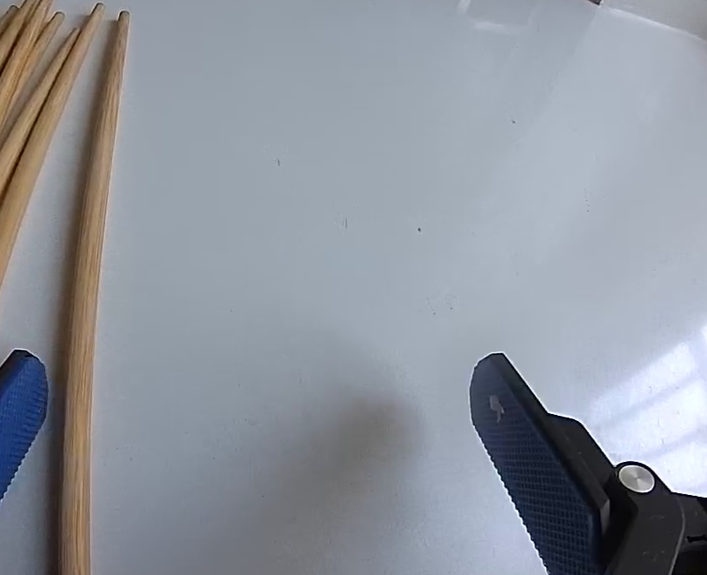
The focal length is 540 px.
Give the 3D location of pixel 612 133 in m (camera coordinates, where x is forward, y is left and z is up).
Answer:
(0.225, -0.125, 0.067)

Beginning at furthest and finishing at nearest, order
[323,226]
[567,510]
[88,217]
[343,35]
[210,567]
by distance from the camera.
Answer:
[343,35] → [323,226] → [88,217] → [210,567] → [567,510]

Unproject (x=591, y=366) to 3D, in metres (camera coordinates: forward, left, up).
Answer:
(0.153, -0.074, -0.026)

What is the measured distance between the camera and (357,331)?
0.454ft

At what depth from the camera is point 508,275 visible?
162 millimetres

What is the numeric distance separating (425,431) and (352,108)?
0.113 metres

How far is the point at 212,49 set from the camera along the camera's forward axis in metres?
0.181

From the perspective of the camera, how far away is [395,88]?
19.5cm

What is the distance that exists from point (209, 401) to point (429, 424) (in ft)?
0.177

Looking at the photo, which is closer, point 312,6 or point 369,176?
point 369,176

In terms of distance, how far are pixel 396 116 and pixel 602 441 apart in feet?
0.425

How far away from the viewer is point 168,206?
0.141 metres

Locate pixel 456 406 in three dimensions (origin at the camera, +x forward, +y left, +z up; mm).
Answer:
(135, -27, -31)

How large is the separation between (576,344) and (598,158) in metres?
0.096

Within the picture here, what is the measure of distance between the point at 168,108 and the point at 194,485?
4.66 inches

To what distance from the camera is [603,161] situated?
209mm

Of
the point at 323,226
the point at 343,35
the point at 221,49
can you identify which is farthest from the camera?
the point at 343,35

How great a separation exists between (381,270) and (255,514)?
0.074 meters

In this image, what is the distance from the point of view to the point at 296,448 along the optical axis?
0.119 m

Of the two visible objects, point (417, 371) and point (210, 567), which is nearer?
point (210, 567)

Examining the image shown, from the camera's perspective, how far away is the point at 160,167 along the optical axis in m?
0.148

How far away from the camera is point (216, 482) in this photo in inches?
4.32

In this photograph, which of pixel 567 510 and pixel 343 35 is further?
pixel 343 35
